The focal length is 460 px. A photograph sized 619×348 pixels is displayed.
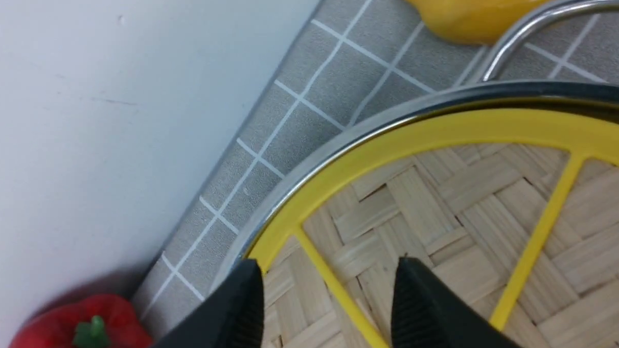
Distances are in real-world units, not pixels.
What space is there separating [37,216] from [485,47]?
25.2 centimetres

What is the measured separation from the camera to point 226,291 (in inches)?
3.76

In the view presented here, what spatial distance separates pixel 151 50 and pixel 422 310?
0.199 metres

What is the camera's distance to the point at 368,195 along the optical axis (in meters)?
0.168

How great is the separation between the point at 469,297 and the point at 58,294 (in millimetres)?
233

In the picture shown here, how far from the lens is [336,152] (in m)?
0.173

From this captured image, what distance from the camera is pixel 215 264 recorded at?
11.18 inches

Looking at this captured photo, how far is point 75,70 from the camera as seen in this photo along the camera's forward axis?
0.211 m

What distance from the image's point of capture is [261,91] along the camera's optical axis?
0.978 ft

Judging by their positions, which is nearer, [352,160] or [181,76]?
[352,160]

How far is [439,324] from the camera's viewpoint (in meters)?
0.083

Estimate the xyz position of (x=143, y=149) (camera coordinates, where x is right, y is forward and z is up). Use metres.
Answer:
(-0.095, 0.267, 0.014)

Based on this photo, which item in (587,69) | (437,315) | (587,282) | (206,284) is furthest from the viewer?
(206,284)

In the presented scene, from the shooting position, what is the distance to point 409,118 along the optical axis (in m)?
0.167

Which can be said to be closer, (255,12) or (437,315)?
(437,315)

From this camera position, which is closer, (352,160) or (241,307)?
(241,307)

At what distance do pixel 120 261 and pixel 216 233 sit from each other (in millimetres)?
63

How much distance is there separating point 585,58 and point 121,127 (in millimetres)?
242

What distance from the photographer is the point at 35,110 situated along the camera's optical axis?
20.8cm

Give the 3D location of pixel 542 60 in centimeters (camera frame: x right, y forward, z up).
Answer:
(11.9, 23.6, 5.8)

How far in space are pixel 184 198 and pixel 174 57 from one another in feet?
0.308

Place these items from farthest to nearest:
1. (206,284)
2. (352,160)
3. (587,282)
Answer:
(206,284) → (352,160) → (587,282)

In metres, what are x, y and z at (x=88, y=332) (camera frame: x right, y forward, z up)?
(-0.123, 0.260, -0.088)
